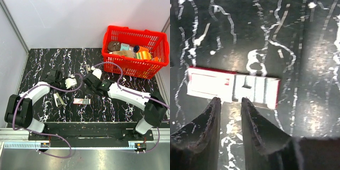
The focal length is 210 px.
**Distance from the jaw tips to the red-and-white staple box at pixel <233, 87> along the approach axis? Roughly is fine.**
8 cm

